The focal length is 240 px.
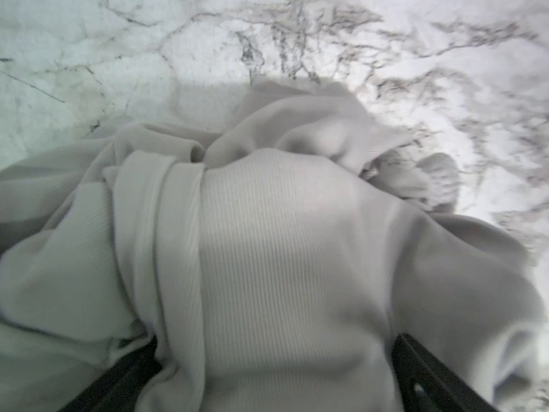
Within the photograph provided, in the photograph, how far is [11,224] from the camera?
0.331 feet

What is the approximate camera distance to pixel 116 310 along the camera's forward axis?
83 millimetres

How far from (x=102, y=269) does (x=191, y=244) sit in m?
0.032

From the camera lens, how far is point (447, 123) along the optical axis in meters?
0.172

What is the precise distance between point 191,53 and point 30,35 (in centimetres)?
8.8

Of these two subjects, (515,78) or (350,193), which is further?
(515,78)

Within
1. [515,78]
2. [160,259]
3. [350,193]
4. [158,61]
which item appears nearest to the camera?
[160,259]

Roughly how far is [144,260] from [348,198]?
0.251ft

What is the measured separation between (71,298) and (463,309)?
0.141m

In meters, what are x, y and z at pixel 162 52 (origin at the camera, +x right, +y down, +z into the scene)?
(-0.069, -0.088, 0.150)

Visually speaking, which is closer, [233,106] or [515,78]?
[233,106]

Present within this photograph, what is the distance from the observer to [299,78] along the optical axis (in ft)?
0.526

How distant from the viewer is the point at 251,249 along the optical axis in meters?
0.080

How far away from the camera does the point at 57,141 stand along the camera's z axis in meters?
0.134

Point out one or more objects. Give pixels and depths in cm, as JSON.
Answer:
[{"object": "grey cloth", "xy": [279, 250], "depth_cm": 8.1}]

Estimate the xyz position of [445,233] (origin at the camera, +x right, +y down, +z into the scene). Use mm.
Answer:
(78, 12, 107)

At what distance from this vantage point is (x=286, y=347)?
3.08 inches

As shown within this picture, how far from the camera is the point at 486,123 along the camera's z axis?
0.581ft
